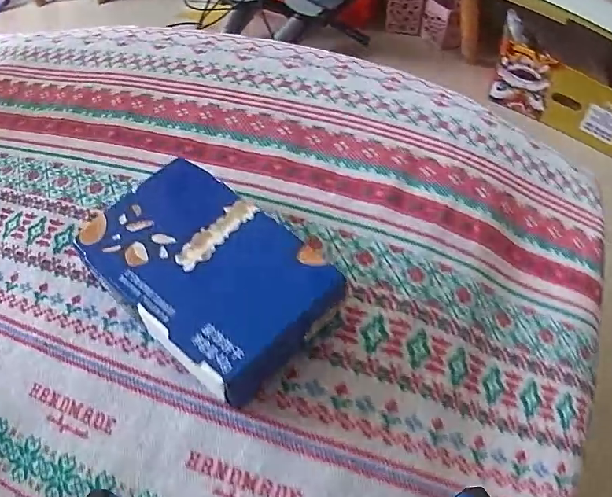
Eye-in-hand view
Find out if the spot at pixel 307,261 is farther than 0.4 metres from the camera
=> nope
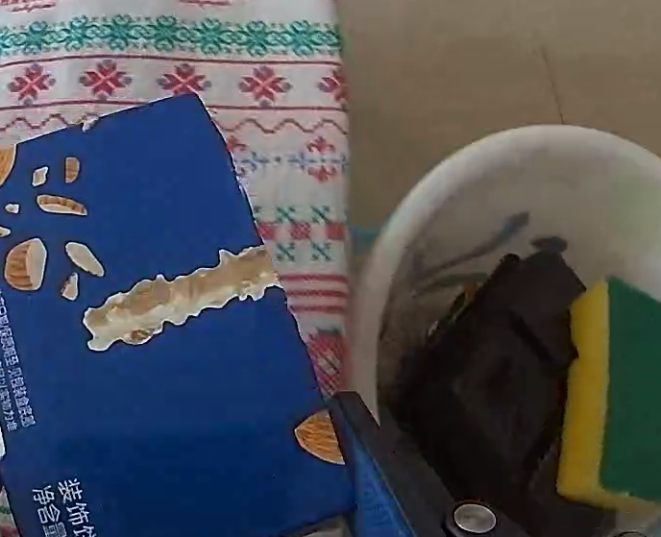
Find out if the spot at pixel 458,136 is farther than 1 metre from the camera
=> nope
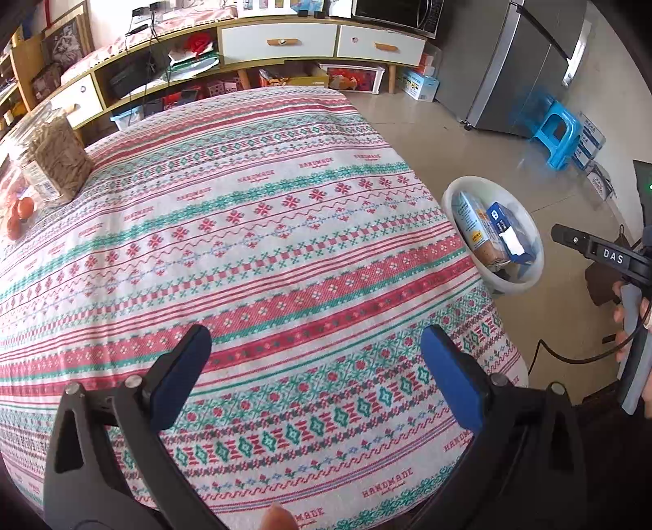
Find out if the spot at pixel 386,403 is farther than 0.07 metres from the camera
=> yep
